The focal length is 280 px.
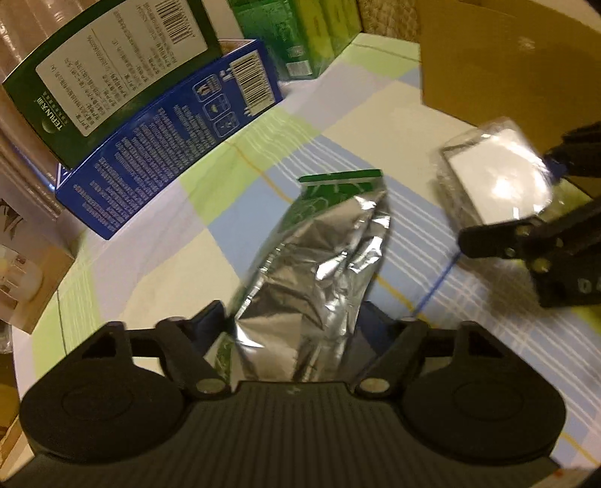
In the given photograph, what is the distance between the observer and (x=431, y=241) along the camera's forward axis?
17.8 centimetres

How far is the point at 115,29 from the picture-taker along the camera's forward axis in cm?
15.6

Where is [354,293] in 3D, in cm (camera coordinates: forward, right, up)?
(14.9, 3.4, -3.0)

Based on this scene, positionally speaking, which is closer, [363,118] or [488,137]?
[488,137]

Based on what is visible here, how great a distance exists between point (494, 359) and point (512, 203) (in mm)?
105

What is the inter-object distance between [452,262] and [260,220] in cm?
15.0

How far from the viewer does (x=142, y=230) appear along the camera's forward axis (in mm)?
260

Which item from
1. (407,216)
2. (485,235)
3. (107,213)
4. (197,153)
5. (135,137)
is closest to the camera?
(485,235)

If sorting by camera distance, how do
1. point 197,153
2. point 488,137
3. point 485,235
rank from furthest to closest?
point 197,153, point 488,137, point 485,235

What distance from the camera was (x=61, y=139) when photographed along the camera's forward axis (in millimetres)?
182

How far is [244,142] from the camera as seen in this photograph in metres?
0.29

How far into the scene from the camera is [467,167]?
5.63 inches

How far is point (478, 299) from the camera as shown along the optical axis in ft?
0.48

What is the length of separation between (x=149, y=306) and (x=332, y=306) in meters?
0.16

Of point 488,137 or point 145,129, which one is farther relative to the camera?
point 145,129

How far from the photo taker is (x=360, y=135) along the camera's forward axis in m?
0.25

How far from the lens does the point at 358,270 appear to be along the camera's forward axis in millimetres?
153

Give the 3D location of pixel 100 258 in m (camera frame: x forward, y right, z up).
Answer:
(0.259, -0.216, -0.023)

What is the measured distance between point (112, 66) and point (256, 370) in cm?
26.9

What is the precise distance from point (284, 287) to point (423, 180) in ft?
0.49

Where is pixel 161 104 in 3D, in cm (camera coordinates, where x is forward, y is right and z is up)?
(23.3, -13.0, 13.3)

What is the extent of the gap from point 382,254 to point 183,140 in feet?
0.76

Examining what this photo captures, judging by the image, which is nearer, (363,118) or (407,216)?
(407,216)
